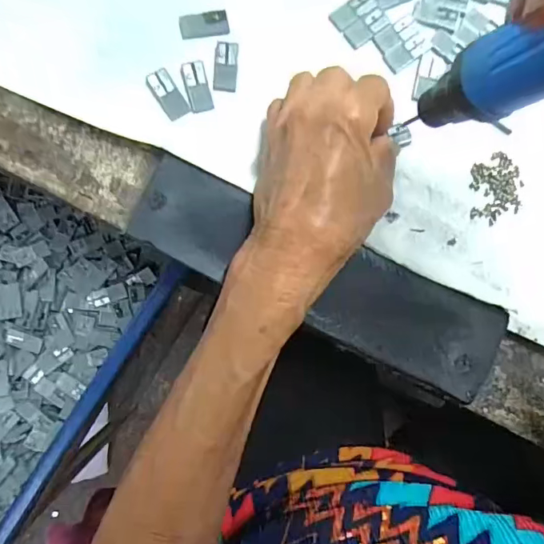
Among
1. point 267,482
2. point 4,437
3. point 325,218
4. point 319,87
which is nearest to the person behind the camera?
point 325,218

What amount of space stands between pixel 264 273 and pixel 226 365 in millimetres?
47

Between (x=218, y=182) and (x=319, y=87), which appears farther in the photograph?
(x=218, y=182)

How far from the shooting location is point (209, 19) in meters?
0.269

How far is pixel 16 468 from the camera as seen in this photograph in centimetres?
38.4

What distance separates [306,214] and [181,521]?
15.6 cm

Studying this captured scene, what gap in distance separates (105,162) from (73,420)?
0.672ft

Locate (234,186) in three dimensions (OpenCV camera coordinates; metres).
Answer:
(-0.021, -0.046, 0.246)

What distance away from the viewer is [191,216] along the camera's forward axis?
0.793 feet

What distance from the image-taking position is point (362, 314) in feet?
0.823

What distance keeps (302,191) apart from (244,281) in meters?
0.049

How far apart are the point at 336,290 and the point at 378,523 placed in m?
0.132

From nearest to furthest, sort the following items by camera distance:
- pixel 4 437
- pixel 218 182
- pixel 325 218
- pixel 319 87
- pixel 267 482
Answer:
1. pixel 325 218
2. pixel 319 87
3. pixel 218 182
4. pixel 267 482
5. pixel 4 437

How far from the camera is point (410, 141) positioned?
0.274 meters

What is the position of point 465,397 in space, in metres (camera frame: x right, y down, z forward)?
(0.107, 0.069, 0.252)

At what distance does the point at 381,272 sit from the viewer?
25.3 centimetres

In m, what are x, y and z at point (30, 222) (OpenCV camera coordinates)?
(-0.206, -0.042, 0.388)

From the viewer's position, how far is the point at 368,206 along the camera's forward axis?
0.698 feet

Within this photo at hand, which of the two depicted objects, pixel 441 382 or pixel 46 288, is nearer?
pixel 441 382

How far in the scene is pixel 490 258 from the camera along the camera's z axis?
27.3cm

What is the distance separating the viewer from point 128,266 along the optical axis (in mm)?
396

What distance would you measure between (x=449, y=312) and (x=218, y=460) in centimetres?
14.7

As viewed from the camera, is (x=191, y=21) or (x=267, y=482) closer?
(x=191, y=21)
